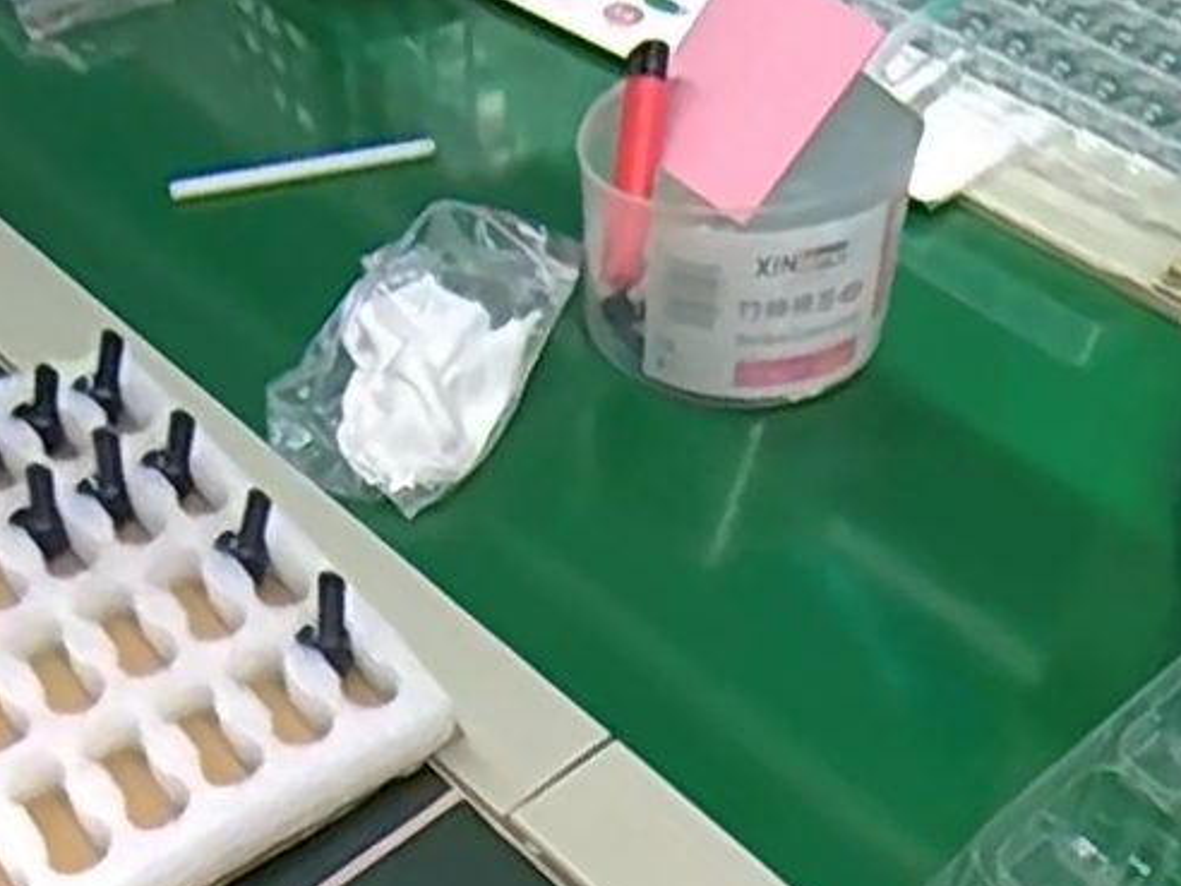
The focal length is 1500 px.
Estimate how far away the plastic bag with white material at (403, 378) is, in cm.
50.6
